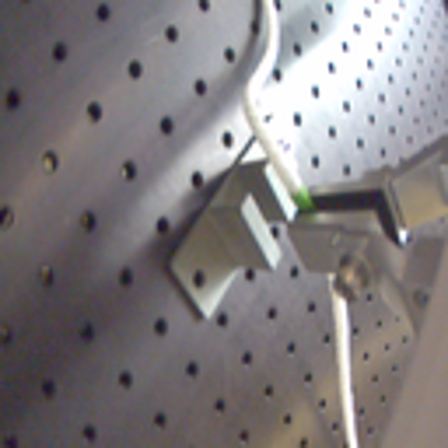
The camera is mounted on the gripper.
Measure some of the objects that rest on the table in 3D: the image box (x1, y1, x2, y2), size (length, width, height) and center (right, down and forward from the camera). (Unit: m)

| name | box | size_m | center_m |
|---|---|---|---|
| metal bracket | [172, 161, 298, 318] | [0.053, 0.029, 0.029] | [0.005, 0.007, 0.171] |

